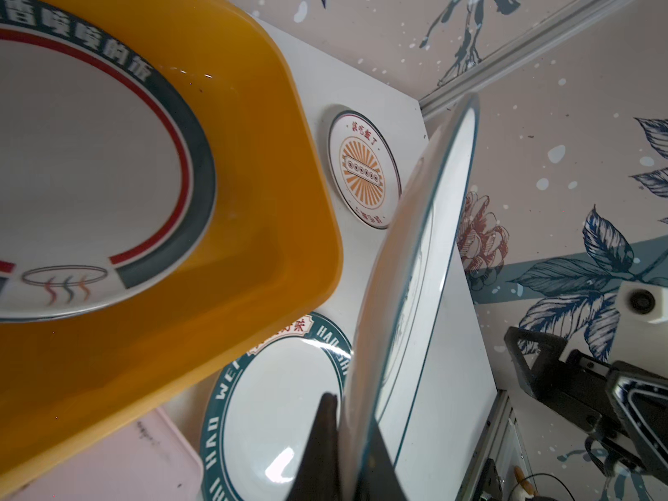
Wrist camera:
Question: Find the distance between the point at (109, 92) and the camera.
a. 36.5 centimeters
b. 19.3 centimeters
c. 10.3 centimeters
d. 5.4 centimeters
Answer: b

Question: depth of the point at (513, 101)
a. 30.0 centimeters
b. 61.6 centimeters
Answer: b

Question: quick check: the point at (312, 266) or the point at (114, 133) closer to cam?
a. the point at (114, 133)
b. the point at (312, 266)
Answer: a

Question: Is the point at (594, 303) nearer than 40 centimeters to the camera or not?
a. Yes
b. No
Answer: b

